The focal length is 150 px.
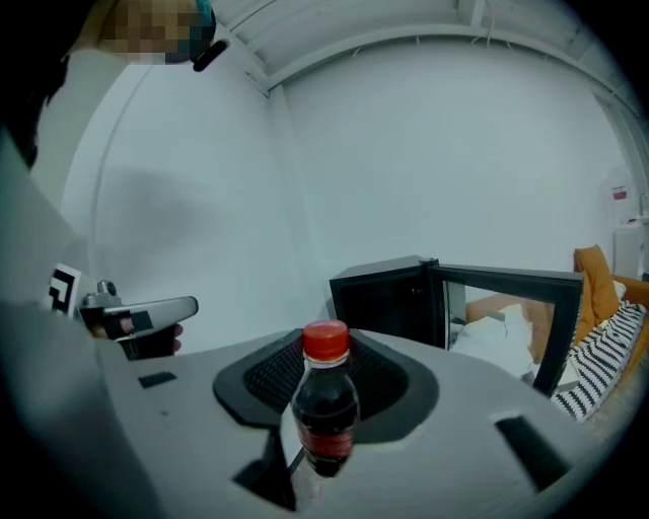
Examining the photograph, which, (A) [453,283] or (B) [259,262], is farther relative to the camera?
(B) [259,262]

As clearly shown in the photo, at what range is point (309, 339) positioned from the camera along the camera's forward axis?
3.71 inches

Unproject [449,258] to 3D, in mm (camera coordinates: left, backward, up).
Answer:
(-627, -646, -7)

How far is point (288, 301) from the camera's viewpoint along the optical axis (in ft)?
2.550

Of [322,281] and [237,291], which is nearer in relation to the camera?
[237,291]

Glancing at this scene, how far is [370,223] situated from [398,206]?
169mm

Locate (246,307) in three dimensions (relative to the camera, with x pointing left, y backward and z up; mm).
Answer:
(315, -564, -203)

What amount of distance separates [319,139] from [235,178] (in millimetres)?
594

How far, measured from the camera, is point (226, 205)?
22.21 inches

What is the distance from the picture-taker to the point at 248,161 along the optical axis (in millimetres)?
704

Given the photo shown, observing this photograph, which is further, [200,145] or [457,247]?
[457,247]

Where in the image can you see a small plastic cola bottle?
(327, 404)

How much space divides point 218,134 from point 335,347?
946 millimetres

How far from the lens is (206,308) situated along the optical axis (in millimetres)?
423

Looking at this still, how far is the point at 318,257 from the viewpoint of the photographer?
89.1 cm

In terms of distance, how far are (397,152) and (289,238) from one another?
78.1 cm

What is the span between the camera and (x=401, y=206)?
718 mm

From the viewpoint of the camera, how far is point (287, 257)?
0.844 meters
